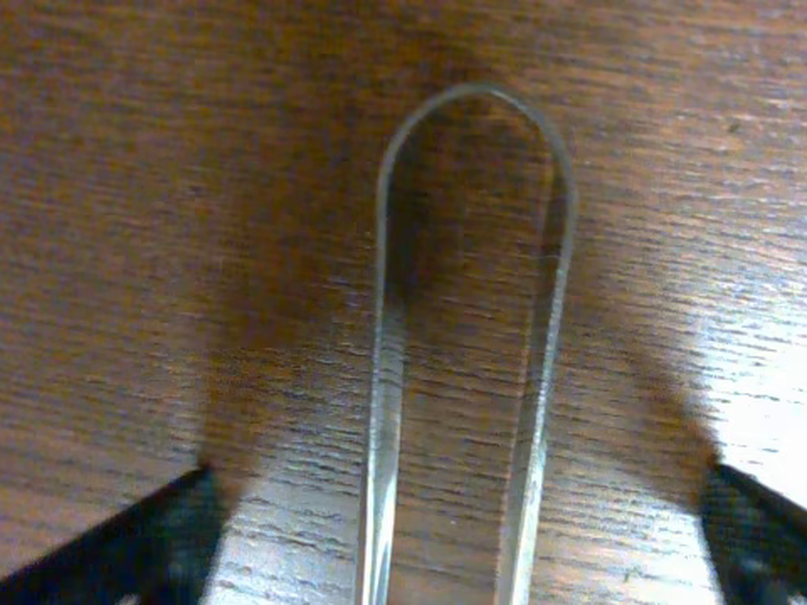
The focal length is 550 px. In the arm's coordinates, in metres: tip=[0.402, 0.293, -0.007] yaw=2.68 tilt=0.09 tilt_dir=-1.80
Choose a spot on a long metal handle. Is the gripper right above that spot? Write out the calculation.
Long metal handle: at (394, 251)
Going straight down, the gripper lands at: (460, 488)
Gap right in the image ~ -0.011 m
Gap up in the image ~ 0.044 m
Image right, in the arm's axes = (cos(yaw), sin(yaw)) = (cos(2.68), sin(2.68)) = (-0.895, 0.445)
Image up, in the arm's axes = (-sin(yaw), cos(yaw)) = (-0.445, -0.895)
Move = gap right * image right + gap up * image up = -0.011 * (-0.895, 0.445) + 0.044 * (-0.445, -0.895) = (-0.010, -0.044) m
Goal = tip + move = (0.402, 0.293) + (-0.010, -0.044) = (0.392, 0.249) m
Distance to move = sqrt((-0.010)**2 + (-0.044)**2) = 0.045 m
Lined up (within 0.02 m)? 0.045 >= 0.02, so no
